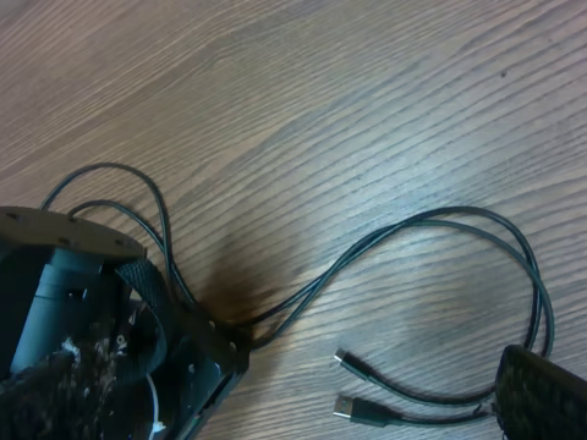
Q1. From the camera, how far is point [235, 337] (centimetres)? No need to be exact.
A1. 30 cm from the camera.

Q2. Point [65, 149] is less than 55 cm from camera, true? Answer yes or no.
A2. yes

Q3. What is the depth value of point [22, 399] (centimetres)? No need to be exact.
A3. The camera is 7 cm from point [22, 399].

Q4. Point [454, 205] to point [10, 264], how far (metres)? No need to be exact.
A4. I get 0.27 m.

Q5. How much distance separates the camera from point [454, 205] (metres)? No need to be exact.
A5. About 0.29 m from the camera.

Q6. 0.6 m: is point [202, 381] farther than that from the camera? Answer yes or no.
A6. no

